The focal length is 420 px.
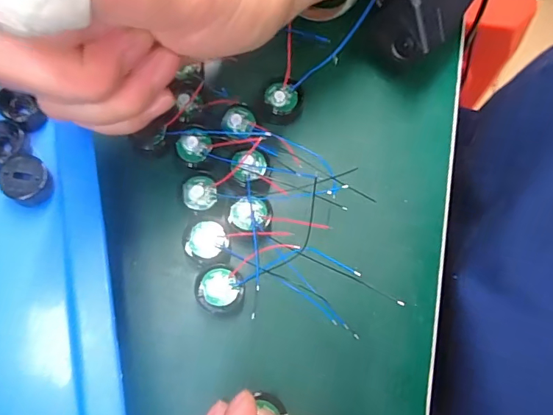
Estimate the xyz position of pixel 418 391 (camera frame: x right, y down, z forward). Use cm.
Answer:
(5.8, 7.7, 17.7)

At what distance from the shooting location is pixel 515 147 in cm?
20.2

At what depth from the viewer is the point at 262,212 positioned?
0.187 metres

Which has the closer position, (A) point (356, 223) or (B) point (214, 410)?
(B) point (214, 410)

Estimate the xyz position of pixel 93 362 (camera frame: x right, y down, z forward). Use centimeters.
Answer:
(-6.6, 5.6, 14.0)

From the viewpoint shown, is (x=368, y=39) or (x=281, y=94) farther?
(x=368, y=39)

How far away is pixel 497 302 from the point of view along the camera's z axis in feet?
0.662

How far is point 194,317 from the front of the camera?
178 millimetres

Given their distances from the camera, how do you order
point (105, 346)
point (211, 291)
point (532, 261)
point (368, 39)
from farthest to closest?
1. point (368, 39)
2. point (532, 261)
3. point (211, 291)
4. point (105, 346)

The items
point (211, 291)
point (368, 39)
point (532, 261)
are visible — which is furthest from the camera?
point (368, 39)

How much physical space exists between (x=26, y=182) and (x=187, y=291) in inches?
3.36

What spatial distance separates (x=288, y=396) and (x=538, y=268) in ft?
0.388

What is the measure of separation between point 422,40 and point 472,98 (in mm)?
583

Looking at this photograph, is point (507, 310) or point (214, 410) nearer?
point (214, 410)

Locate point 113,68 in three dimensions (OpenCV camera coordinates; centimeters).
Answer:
(-5.0, -4.2, 12.6)

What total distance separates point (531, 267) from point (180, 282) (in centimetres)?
15.1

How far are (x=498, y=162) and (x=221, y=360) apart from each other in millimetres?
154

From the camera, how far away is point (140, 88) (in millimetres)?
143

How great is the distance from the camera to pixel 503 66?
69.0 cm

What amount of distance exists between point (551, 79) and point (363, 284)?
4.42 inches

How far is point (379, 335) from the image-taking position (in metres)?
0.188

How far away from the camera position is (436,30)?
209 mm

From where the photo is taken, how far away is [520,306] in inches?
7.60
